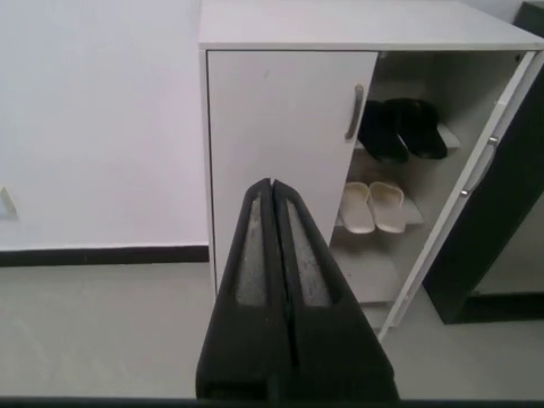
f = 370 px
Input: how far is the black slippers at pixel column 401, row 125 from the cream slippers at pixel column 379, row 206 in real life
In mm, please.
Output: 218 mm
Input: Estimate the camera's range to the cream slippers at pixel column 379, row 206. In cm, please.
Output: 93.2 cm
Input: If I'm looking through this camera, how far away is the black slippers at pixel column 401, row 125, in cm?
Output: 79.8 cm
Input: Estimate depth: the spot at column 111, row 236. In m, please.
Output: 1.117 m
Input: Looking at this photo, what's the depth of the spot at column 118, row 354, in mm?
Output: 980 mm
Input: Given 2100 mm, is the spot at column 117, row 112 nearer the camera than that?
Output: Yes
